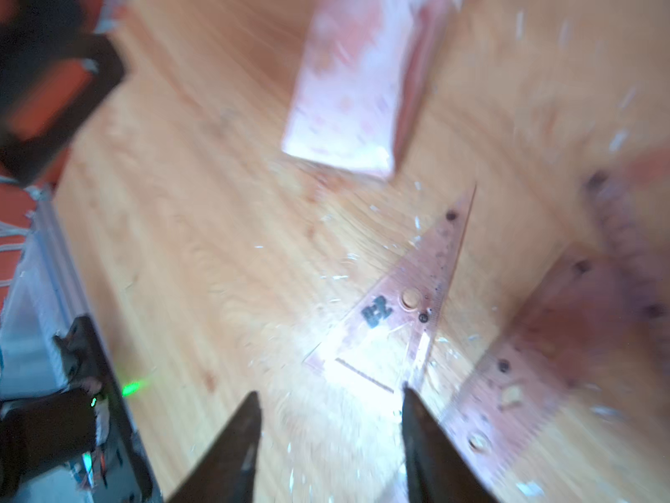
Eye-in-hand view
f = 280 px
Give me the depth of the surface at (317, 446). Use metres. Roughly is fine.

0.17 metres

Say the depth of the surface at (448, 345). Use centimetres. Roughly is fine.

14 centimetres

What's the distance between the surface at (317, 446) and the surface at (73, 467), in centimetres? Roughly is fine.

36 centimetres

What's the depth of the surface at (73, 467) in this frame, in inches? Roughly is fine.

13 inches

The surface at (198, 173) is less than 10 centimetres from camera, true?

no

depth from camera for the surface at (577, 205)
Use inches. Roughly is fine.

5 inches

